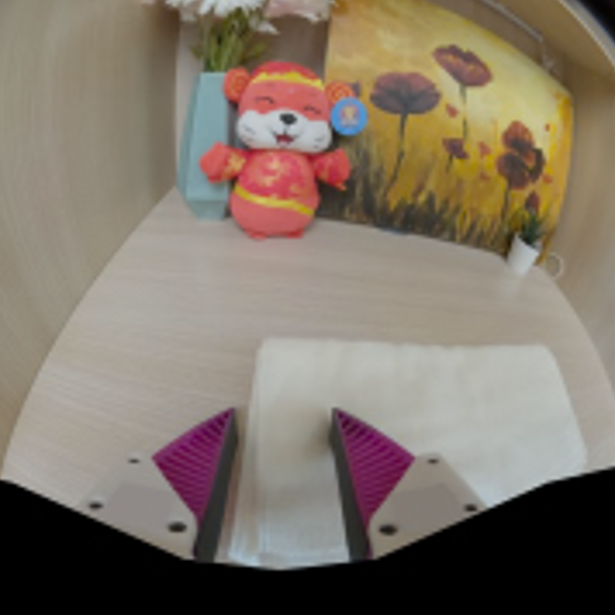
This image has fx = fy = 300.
Question: What's the range from the camera to point x=433, y=475? [m] Leave out the unit.
Answer: 0.091

Question: I want to know how far point x=160, y=357 is from the camera. [m] Leave out the unit.
Answer: 0.220

Question: What's the camera depth reading for point x=371, y=385? [m] Leave out the unit.
Answer: 0.231

Question: Next: depth of point x=302, y=146 minus depth of point x=157, y=509. [m] Leave out the unit.
Answer: 0.233

Question: Between point x=60, y=457 and point x=336, y=336, what's closest to the camera?
Answer: point x=60, y=457

